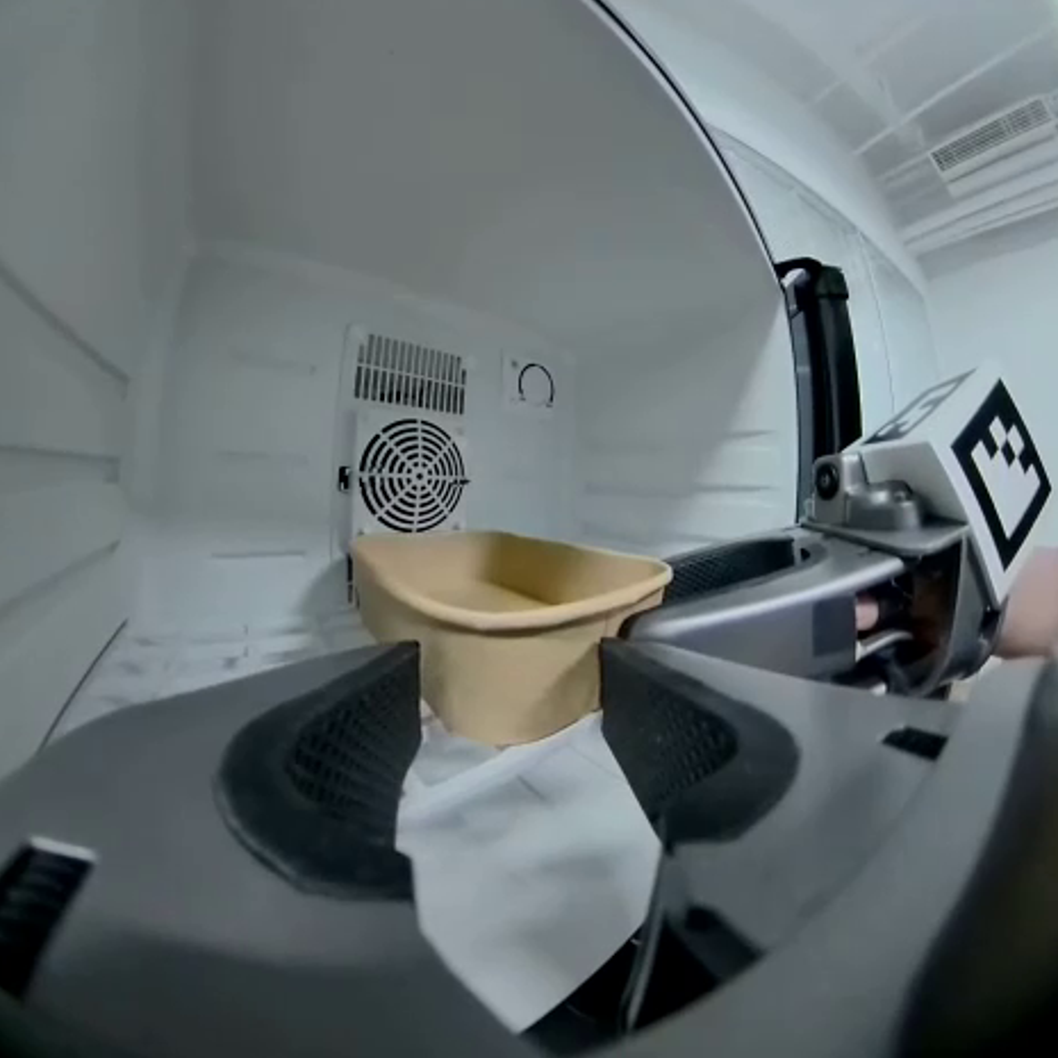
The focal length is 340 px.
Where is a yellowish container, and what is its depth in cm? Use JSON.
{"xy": [510, 617], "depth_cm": 8.5}
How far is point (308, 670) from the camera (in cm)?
6.4
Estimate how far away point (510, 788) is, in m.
0.233
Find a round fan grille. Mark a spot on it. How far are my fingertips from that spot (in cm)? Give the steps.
Where the fingertips would meet: at (532, 638), depth ≈ 11.0 cm
Round fan grille: at (408, 472), depth ≈ 23.2 cm
Ahead = object depth - fingertip depth = 23.2 - 11.0 = 12.2 cm
Right of the fingertips ≈ -7.8 cm
Down from the fingertips ≈ -5.9 cm
Distance = sqrt(ahead^2 + right^2 + down^2) = sqrt(12.2^2 + (-7.8)^2 + (-5.9)^2) = 15.6 cm
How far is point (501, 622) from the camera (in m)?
0.085
